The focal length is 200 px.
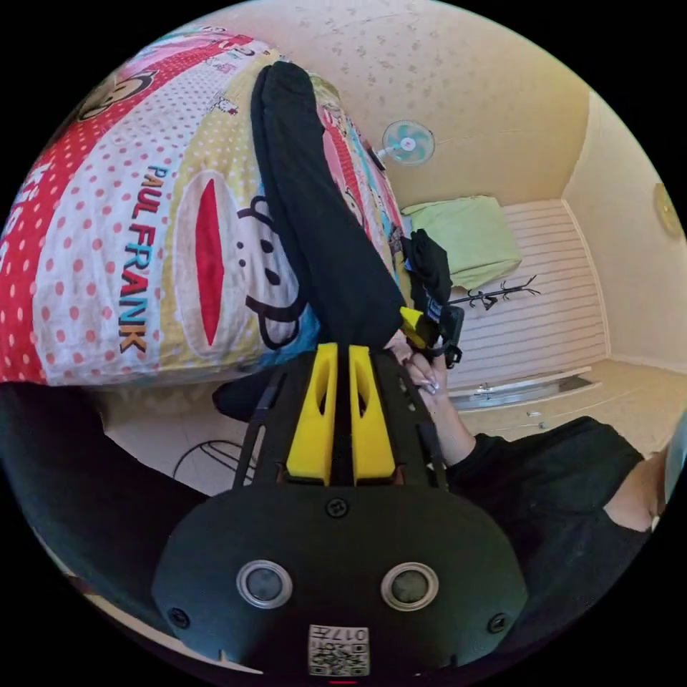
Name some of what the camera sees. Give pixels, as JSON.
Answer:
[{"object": "black pants", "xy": [315, 229]}]

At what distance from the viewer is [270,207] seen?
21.7 centimetres
